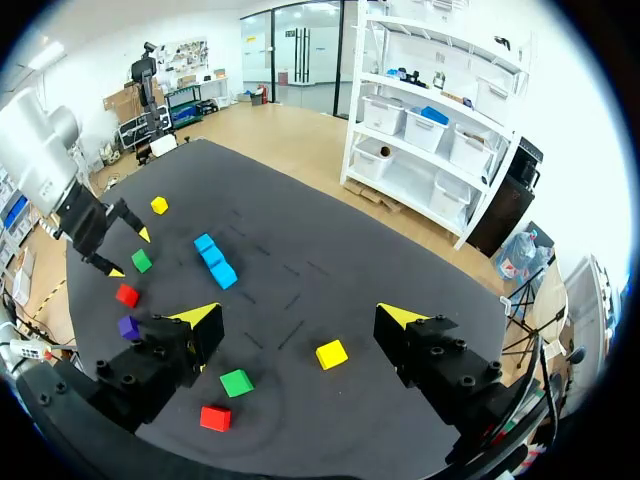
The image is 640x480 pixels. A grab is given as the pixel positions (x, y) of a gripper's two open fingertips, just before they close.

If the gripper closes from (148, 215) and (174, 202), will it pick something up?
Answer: Yes

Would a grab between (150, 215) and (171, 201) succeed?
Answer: Yes

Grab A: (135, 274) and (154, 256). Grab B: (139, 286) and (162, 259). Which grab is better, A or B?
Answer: A

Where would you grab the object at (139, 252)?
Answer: [[132, 276], [156, 252]]

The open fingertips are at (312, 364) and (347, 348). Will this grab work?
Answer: Yes

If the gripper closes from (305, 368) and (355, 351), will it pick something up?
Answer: Yes

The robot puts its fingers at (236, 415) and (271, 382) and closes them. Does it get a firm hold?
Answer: No

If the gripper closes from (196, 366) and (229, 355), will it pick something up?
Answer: No

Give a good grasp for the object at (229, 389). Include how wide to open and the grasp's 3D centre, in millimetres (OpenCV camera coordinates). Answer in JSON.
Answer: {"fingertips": [[222, 390], [257, 377]], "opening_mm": 55, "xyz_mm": [-88, 201, 218]}

